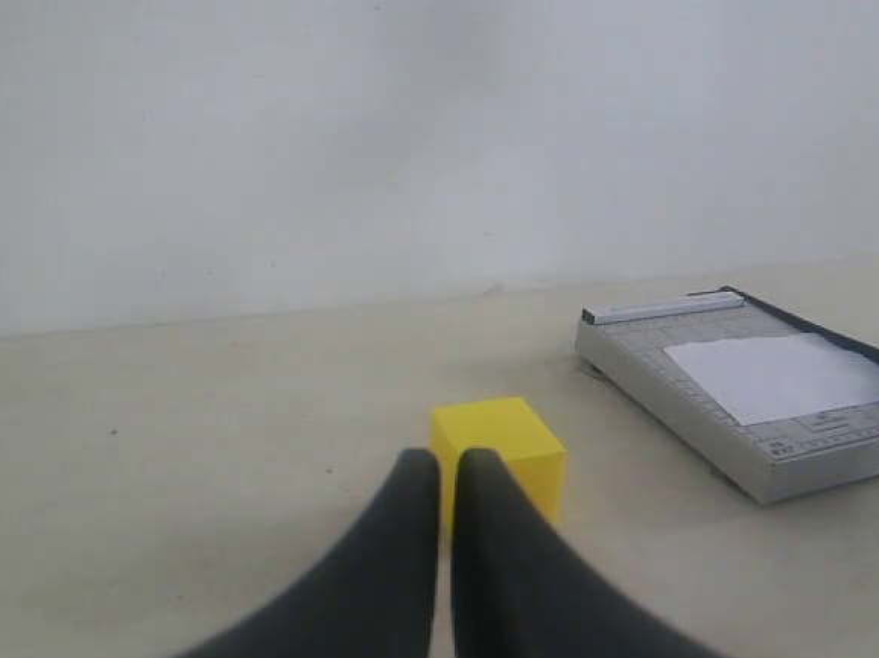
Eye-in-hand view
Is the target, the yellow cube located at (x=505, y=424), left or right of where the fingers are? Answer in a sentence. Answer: To line up with the yellow cube located at (x=505, y=424), the gripper must shift right.
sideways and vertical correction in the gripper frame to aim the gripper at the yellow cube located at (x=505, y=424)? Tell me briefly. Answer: Shift 3.7 cm to the right and 13.1 cm down.
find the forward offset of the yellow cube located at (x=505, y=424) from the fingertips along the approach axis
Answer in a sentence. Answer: Measured along the approach axis, the fingertips are short of the yellow cube located at (x=505, y=424) by 27.8 cm.
